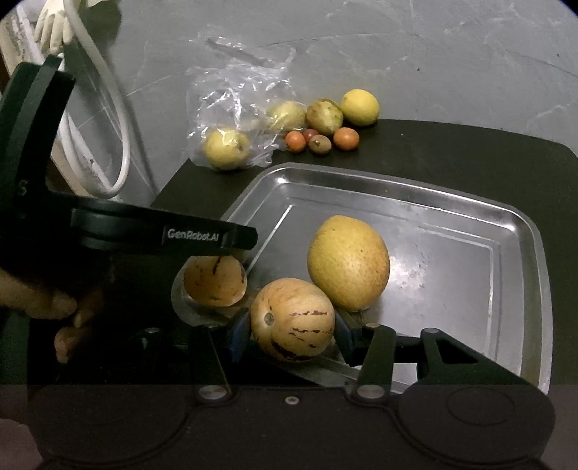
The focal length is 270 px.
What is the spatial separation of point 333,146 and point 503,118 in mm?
296

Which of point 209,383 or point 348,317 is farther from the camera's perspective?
point 348,317

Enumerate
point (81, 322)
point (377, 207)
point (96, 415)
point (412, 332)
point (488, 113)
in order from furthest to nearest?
point (488, 113) → point (377, 207) → point (412, 332) → point (81, 322) → point (96, 415)

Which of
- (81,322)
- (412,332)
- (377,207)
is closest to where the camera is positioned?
(81,322)

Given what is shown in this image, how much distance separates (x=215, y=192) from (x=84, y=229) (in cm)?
25.5

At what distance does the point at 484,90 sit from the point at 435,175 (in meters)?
0.206

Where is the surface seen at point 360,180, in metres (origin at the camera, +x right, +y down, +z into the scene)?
(0.068, -0.070, 0.262)

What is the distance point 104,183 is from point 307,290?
1.893 ft

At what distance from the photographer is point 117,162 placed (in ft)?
1.658

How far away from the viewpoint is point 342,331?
0.118 meters

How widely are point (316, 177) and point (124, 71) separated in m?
0.450

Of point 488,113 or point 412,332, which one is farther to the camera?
point 488,113

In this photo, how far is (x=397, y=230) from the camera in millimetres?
228

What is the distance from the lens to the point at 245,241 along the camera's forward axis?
0.164 m

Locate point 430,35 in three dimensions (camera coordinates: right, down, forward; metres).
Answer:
(0.190, -0.296, 0.250)

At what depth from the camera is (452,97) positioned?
31.1 cm

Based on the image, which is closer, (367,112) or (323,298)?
(323,298)

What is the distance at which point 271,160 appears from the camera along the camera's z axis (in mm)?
344

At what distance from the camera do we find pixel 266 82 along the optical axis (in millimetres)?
296

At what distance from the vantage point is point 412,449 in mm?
36

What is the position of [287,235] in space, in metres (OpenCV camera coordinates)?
(-0.005, -0.014, 0.251)

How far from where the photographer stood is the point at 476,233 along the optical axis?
206 mm

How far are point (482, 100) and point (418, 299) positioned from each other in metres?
0.350
